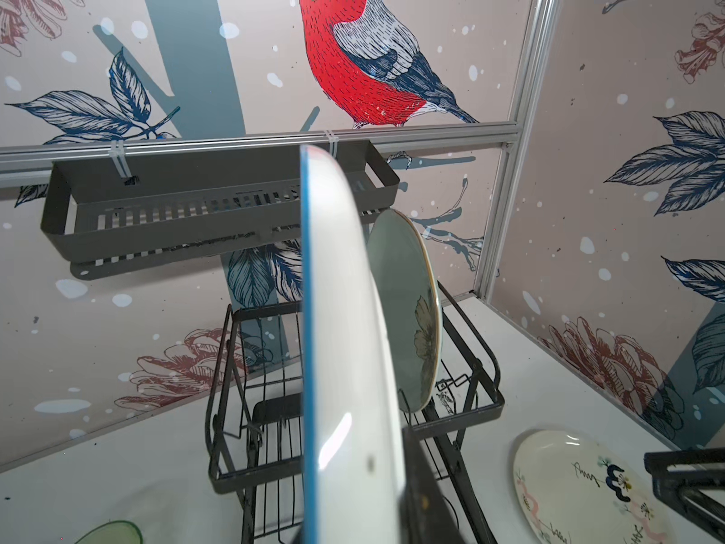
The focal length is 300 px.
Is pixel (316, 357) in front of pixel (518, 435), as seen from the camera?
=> Yep.
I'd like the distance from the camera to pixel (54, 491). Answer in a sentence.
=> Relative to the camera, pixel (54, 491) sits at a depth of 470 mm.
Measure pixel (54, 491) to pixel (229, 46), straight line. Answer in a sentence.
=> From pixel (54, 491) to pixel (229, 46) it is 647 mm.
